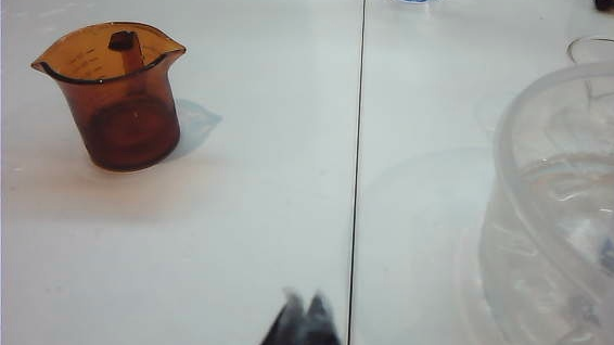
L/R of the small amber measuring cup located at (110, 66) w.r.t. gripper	left
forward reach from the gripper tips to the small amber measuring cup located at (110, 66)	179 mm
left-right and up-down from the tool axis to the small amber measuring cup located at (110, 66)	left by 128 mm / down by 38 mm
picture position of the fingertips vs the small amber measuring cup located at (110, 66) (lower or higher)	lower
